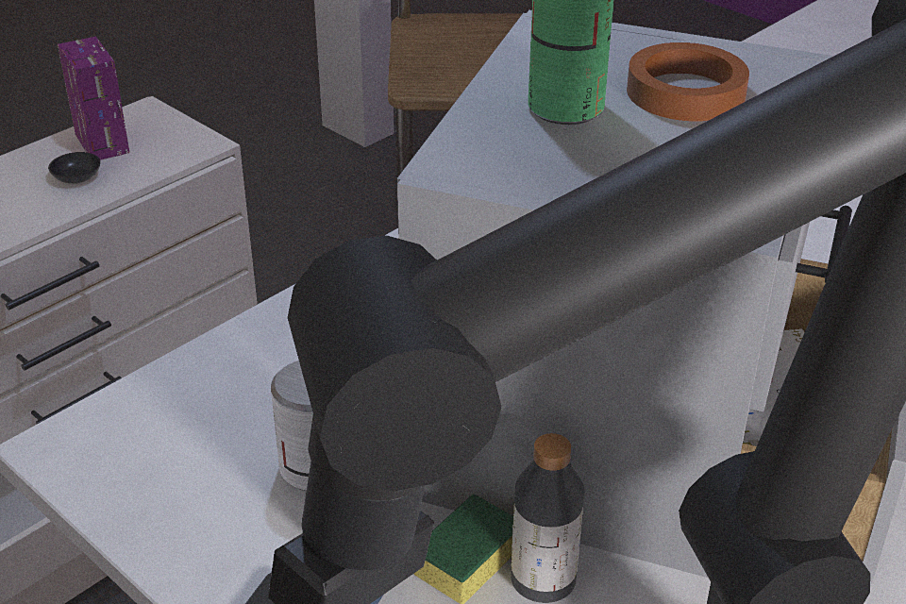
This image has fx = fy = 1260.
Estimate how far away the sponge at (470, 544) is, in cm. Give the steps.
Actual span: about 9.2 cm
Edges: (431, 584), (503, 512)
Apparent span = sqrt((503 - 431)^2 + (584 - 512)^2) = 102 px
Distance = focal length * actual span / apparent span = 1260 * 9.2 / 102 = 113.6 cm
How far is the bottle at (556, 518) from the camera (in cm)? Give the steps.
Actual span: about 5.6 cm
Edges: (513, 516), (581, 520)
Apparent span = sqrt((581 - 513)^2 + (520 - 516)^2) = 68 px
Distance = focal length * actual span / apparent span = 1260 * 5.6 / 68 = 103.8 cm
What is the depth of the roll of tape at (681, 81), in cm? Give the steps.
Actual span: about 10.2 cm
Edges: (628, 81), (747, 81)
Apparent span = 747 - 628 = 119 px
Distance = focal length * actual span / apparent span = 1260 * 10.2 / 119 = 108.0 cm
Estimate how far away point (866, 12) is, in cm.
209.5
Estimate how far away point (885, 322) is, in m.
0.735
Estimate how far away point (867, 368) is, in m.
0.753
